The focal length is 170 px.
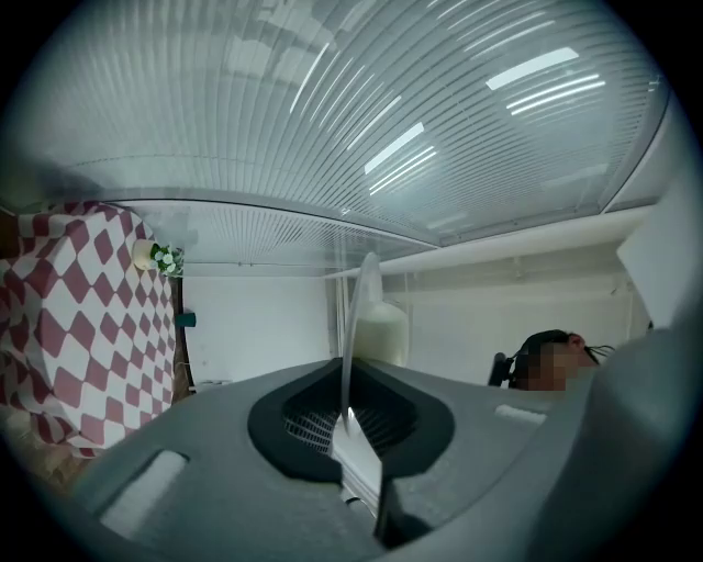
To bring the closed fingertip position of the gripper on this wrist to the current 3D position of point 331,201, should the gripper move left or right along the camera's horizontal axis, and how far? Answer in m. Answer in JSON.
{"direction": "left", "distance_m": 0.065}

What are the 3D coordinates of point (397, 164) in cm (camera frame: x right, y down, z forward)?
(11.5, -28.2, 34.1)

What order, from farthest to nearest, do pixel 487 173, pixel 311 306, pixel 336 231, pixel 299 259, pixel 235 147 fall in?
1. pixel 311 306
2. pixel 299 259
3. pixel 336 231
4. pixel 487 173
5. pixel 235 147

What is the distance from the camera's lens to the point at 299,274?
242.3 centimetres

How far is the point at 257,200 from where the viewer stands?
17.05 inches

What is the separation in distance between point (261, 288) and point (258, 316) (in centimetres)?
43.2

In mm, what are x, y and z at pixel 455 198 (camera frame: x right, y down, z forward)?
(365, -286, 478)

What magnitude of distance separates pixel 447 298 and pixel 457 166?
6.626 ft

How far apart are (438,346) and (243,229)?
8.175 ft

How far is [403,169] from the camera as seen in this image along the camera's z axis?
0.361m

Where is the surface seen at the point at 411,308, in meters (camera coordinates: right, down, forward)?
(0.947, 0.427, 2.414)

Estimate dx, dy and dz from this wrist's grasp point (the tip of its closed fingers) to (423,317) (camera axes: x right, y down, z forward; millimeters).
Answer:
(1070, 481, 2145)

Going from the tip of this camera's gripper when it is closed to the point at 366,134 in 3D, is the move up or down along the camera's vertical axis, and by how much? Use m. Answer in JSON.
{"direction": "up", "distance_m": 0.339}

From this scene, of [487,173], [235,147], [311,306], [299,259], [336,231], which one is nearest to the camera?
[235,147]

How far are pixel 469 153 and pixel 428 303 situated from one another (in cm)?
218.9

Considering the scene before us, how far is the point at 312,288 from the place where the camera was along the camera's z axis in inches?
108.41

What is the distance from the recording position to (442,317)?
2.041 meters

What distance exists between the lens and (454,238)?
2.969 ft

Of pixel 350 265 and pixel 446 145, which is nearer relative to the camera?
pixel 446 145

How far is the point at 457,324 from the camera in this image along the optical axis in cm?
187.4

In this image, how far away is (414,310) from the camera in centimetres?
237.2

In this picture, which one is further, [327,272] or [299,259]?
[327,272]

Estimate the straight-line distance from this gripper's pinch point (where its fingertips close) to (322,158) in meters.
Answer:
0.392

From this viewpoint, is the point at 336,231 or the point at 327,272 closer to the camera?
the point at 336,231

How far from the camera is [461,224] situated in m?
0.699

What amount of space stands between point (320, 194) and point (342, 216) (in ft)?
0.532

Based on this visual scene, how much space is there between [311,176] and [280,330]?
251.8 cm
